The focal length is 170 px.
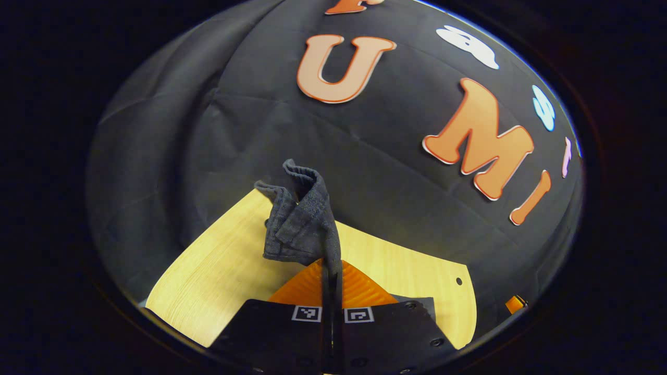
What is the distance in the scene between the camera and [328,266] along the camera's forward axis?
0.384ft

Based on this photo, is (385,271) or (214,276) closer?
(214,276)

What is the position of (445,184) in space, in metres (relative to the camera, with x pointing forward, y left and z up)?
(0.431, -0.349, 0.023)

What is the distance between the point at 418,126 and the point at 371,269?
505 mm

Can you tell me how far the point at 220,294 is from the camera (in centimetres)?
22.5

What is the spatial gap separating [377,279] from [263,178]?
1.925 ft

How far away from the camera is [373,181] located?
19.86 inches

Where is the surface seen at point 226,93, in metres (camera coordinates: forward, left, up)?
(0.406, 0.375, 0.392)

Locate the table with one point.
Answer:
[219,276]

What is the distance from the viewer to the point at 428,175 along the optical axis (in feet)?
1.435

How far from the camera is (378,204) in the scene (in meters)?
0.543

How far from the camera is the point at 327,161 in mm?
517

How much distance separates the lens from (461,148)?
35.9 centimetres

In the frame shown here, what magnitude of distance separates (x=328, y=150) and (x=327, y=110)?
0.465ft

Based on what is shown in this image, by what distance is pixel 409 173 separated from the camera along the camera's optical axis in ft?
1.491

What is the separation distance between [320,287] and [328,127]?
0.464 m

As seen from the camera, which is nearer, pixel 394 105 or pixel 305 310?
pixel 305 310
